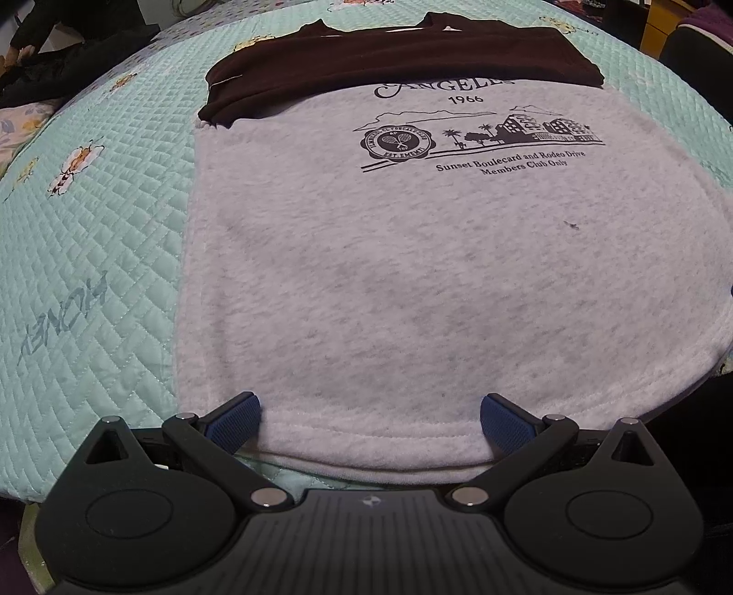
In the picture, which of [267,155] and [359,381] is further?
[267,155]

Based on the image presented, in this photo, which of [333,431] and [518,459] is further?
[333,431]

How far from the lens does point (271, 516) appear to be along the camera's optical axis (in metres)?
0.053

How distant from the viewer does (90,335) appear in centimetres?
17.4

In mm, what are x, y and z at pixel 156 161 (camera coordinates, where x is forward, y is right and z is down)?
(258, -204, -149)

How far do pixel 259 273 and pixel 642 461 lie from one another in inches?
7.00

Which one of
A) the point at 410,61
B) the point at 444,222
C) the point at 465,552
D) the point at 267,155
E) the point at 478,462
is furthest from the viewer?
the point at 410,61

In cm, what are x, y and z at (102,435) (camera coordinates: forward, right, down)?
(7.1, -7.6, 3.4)

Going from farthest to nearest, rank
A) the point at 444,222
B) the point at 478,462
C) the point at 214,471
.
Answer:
1. the point at 444,222
2. the point at 478,462
3. the point at 214,471

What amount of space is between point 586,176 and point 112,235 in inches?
14.18

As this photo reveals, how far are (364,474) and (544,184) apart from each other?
0.624ft

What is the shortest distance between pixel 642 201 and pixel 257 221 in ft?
0.844

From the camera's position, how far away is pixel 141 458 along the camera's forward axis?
0.063 m

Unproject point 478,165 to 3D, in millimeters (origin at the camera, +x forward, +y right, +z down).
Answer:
(192, 68, -94)

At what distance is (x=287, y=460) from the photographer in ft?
0.442

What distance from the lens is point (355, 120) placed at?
227 mm

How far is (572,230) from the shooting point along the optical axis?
16.4 cm

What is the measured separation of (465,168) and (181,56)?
2.247 feet

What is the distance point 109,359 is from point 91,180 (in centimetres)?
27.3

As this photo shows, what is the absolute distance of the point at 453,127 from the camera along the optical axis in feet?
0.700

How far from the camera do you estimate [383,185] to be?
189 mm

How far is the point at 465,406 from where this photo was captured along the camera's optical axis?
0.137 meters

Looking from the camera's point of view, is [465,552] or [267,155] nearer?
[465,552]
